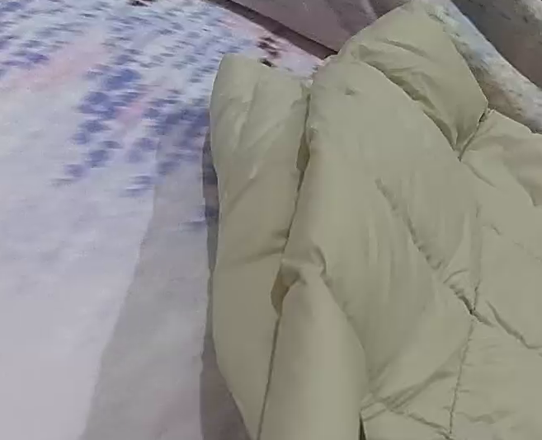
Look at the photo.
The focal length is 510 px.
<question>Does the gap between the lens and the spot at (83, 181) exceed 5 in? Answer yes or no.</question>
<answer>Yes</answer>
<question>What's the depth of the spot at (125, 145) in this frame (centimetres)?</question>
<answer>Depth: 20.4 cm.</answer>
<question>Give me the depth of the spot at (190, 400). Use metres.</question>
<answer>About 0.156 m from the camera.</answer>
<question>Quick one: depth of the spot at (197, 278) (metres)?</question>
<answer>Somewhere near 0.184 m.</answer>
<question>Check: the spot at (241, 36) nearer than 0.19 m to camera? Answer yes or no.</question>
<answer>No</answer>
